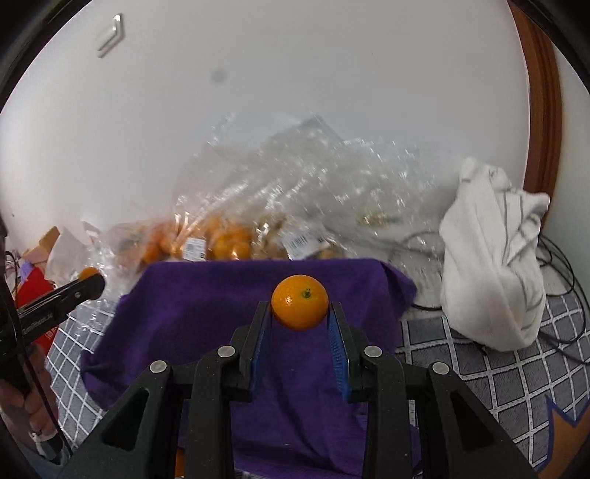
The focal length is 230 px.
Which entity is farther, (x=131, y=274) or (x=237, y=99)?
(x=131, y=274)

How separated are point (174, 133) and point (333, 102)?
27.8 centimetres

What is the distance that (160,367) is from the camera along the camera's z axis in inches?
2.47

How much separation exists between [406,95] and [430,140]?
0.082 meters

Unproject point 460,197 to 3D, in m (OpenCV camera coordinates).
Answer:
(0.187, -0.062, 0.211)

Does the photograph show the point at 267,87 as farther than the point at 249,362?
Yes

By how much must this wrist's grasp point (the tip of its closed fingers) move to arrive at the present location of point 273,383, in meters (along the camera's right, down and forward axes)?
(-0.024, 0.082, 0.047)

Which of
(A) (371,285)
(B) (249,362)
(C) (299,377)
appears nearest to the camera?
(B) (249,362)

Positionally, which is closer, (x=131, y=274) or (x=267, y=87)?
(x=267, y=87)

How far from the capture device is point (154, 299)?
27.4cm

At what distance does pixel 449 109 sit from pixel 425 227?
0.666 feet

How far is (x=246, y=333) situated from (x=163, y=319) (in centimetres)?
23.2

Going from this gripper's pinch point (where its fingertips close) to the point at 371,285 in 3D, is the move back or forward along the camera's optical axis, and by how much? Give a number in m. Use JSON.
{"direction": "forward", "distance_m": 0.083}

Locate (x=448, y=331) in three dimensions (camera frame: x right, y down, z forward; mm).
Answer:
(143, 77, 174)

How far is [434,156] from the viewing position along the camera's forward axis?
0.299m

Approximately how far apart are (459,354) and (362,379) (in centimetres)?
15.9

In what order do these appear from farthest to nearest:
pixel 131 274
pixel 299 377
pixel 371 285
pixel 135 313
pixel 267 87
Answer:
pixel 131 274 → pixel 267 87 → pixel 135 313 → pixel 371 285 → pixel 299 377

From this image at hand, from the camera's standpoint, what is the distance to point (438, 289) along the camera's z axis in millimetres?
222

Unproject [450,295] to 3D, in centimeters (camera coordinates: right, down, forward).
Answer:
(14.3, 4.3, 17.9)

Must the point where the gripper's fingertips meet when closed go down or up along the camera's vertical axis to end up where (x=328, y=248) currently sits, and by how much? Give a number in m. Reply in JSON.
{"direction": "up", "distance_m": 0.039}

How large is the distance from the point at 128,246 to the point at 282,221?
1.006 ft

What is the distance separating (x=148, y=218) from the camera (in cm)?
44.4

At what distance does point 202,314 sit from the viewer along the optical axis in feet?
0.827

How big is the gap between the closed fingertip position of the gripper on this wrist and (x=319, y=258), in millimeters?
144

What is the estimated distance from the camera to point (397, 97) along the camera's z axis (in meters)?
0.257

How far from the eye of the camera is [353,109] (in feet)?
0.925

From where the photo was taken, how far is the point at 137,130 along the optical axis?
1.035 ft
